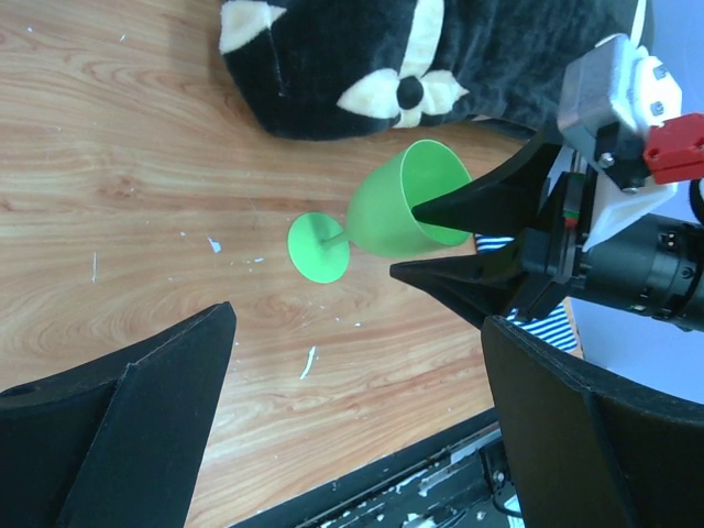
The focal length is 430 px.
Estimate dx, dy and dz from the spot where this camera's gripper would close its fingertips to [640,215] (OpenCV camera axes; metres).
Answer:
(0.125, -0.042, 0.038)

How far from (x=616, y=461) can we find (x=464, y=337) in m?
0.50

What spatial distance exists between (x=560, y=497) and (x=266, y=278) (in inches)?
13.25

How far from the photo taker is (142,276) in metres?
0.33

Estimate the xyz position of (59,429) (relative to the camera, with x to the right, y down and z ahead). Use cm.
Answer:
(-4.5, 2.4, 6.4)

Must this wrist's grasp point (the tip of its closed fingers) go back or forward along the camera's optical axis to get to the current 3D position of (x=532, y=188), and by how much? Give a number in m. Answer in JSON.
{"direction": "forward", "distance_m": 0.106}

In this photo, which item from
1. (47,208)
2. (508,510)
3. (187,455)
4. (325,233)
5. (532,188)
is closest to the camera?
(187,455)

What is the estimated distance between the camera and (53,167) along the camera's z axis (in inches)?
12.20

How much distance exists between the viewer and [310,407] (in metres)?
0.40

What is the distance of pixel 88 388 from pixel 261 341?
1.023 ft

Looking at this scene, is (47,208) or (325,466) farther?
(325,466)

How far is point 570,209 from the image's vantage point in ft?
0.67

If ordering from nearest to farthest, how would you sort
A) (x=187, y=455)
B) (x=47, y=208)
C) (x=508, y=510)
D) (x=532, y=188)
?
(x=187, y=455) < (x=532, y=188) < (x=47, y=208) < (x=508, y=510)

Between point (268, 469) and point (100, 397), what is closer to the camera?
point (100, 397)

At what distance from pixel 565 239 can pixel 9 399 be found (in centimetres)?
20.7

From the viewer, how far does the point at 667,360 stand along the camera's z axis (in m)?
0.71

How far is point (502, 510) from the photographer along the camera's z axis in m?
0.52

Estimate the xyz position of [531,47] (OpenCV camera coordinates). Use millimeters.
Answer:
(176, -224, 432)

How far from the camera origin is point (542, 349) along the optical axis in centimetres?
10.8

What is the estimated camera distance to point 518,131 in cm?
58.5

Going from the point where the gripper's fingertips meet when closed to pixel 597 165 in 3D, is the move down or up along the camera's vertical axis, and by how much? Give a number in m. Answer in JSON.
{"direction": "up", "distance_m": 0.059}

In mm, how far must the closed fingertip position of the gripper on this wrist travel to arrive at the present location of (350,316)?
301

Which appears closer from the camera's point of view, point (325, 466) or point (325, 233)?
point (325, 466)

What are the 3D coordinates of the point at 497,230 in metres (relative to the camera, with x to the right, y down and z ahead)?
(0.097, -0.026, 0.299)

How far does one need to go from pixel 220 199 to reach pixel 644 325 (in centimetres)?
72.8

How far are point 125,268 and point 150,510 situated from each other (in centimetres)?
27.4

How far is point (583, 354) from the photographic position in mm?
814
